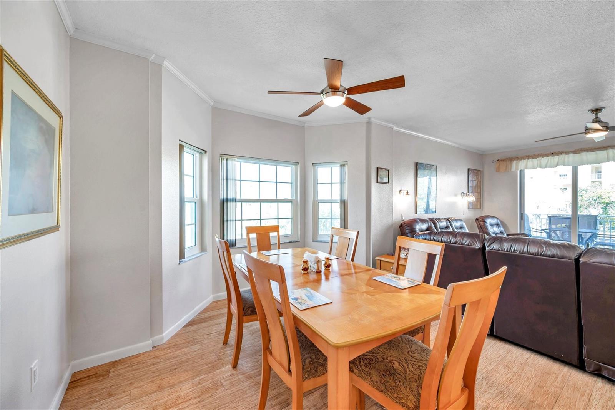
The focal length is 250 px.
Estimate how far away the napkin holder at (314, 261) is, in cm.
208.2
